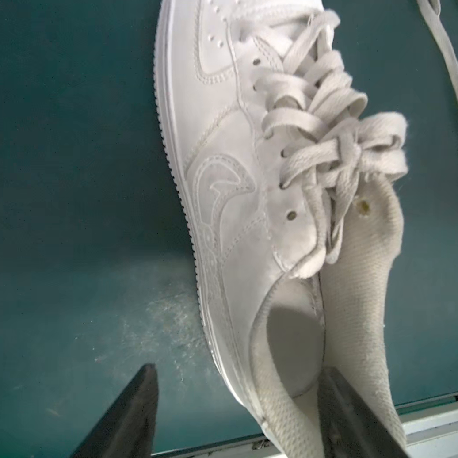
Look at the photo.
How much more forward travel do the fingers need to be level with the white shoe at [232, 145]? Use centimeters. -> about 8.1 cm
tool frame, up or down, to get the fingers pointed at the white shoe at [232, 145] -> up
